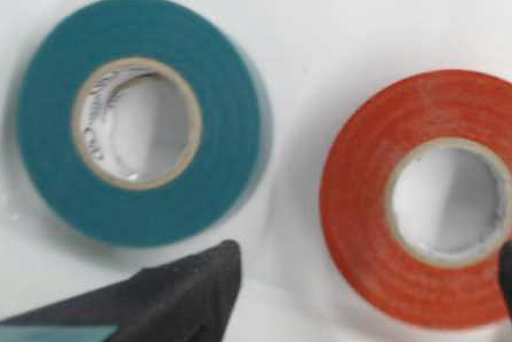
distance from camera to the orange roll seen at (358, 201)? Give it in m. 0.202
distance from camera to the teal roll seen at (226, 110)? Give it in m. 0.205
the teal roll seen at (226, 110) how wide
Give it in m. 0.072
